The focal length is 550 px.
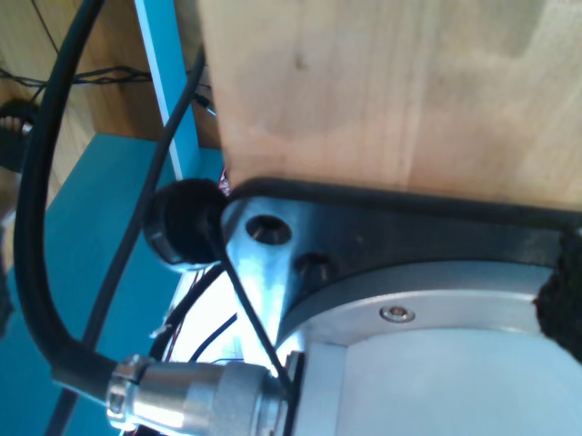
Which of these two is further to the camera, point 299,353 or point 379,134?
point 299,353

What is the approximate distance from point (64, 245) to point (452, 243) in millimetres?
1169

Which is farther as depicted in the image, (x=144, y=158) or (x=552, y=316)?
(x=144, y=158)

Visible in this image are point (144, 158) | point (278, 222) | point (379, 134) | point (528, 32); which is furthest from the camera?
point (144, 158)

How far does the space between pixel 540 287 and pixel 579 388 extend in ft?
0.08

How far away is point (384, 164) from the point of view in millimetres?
121

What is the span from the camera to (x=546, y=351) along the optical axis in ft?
0.42

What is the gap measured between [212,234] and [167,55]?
2.814 feet

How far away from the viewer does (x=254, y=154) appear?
126 mm

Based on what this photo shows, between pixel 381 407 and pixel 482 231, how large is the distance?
0.05 m

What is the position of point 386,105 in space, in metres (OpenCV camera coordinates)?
(0.019, -0.023, 0.109)

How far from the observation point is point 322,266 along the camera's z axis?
0.470 feet

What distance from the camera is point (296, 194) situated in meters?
0.13

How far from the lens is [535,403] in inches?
4.71

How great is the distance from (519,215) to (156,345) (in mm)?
137

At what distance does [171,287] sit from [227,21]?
103.1 cm

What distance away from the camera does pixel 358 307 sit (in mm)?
138

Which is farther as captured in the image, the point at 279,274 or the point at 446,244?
the point at 279,274

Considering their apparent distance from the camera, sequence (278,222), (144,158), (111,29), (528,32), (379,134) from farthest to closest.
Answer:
(144,158) > (111,29) > (278,222) > (379,134) > (528,32)

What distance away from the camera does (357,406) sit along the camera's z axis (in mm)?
132

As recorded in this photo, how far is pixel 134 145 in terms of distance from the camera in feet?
4.40

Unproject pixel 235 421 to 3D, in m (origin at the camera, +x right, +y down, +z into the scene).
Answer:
(-0.014, 0.053, 0.146)

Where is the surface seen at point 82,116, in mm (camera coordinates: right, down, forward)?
(-494, -251, 1333)
